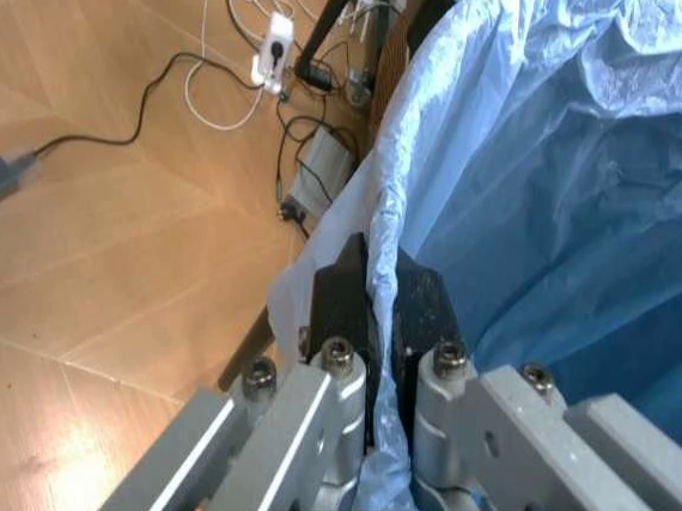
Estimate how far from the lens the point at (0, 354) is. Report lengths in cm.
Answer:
Approx. 67.1cm
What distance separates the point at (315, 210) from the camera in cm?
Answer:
Approx. 107.6cm
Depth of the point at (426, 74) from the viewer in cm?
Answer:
Approx. 13.9cm
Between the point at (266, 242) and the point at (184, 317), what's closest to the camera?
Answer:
The point at (184, 317)
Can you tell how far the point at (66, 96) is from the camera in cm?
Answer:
Approx. 89.5cm
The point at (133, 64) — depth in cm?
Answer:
Approx. 101.4cm
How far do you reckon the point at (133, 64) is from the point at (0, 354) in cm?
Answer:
Approx. 61.6cm
